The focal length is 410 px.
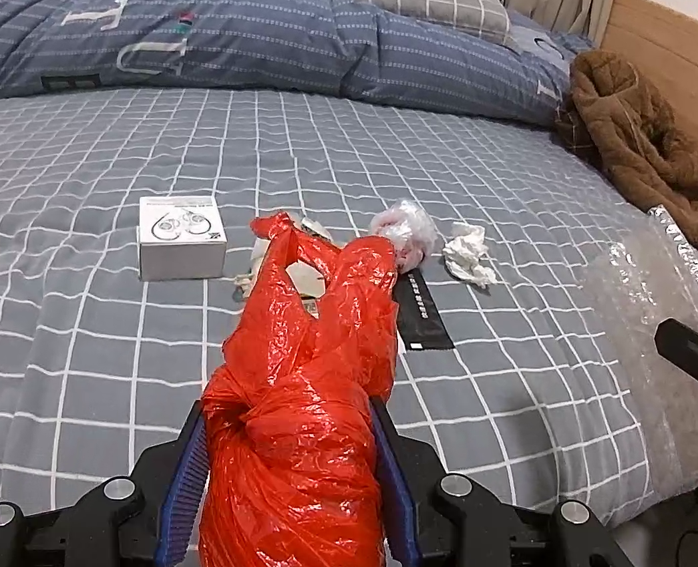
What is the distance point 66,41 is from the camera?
0.618 metres

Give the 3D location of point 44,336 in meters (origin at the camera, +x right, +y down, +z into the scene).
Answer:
(-0.219, 0.036, 0.237)

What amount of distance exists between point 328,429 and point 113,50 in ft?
2.983

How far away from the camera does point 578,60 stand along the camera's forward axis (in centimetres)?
85.2

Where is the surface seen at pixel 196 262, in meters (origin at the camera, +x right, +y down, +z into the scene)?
(-0.123, -0.019, 0.318)

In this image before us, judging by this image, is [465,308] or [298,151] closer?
[465,308]

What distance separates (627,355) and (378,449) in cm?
16.7

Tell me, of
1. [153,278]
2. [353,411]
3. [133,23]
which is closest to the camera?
[353,411]

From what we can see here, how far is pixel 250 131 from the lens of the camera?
24.02 inches

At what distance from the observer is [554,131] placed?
1025mm

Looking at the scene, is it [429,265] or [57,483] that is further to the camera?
[429,265]

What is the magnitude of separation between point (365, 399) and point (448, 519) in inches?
1.63

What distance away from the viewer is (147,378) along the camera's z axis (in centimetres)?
24.5

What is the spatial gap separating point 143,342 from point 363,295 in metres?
0.204

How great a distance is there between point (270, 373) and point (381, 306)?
0.160 feet

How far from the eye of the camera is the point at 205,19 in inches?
26.33

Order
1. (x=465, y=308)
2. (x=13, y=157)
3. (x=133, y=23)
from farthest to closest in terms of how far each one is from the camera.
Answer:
1. (x=133, y=23)
2. (x=13, y=157)
3. (x=465, y=308)

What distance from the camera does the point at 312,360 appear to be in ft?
0.351

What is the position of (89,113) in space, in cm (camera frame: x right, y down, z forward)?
(-46.8, -33.3, 61.1)

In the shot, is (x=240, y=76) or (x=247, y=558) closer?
(x=247, y=558)

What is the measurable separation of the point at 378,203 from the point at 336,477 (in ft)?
1.394

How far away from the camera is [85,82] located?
0.694 meters

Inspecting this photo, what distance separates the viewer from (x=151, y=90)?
0.733m
